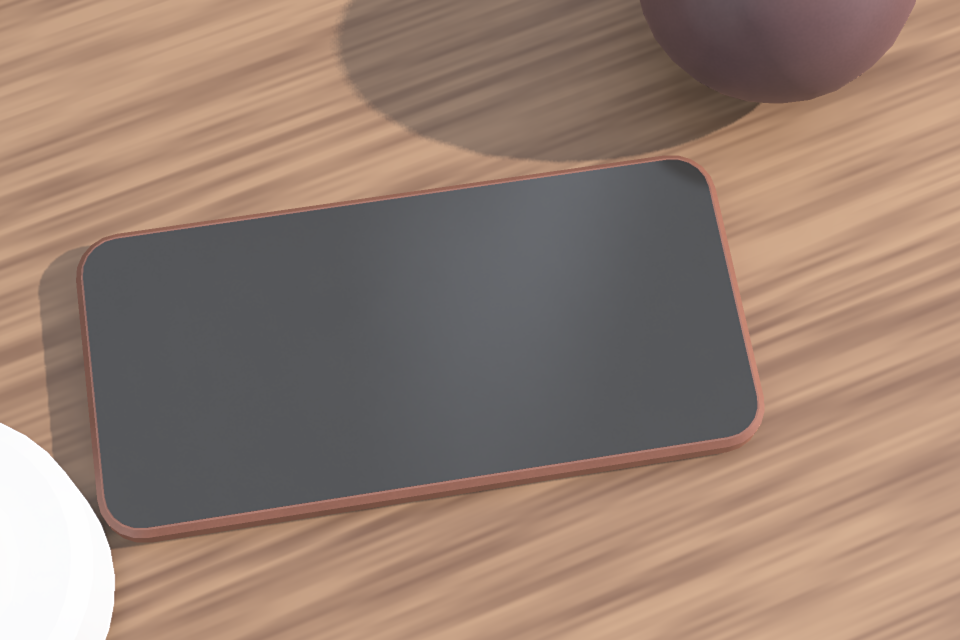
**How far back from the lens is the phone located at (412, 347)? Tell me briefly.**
It's about 42.5 centimetres away.

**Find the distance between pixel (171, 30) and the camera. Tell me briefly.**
About 46.2 centimetres from the camera.

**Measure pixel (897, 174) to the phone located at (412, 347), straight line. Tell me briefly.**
I'd say 13.4 centimetres.

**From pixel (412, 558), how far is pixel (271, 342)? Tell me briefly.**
approx 6.2 centimetres

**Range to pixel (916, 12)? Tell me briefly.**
Approximately 46.9 centimetres.

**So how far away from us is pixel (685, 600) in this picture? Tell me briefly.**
The camera is 41.4 centimetres from pixel (685, 600).

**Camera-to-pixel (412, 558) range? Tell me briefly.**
Close to 41.6 centimetres.

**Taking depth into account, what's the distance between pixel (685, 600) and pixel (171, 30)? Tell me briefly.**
19.7 centimetres

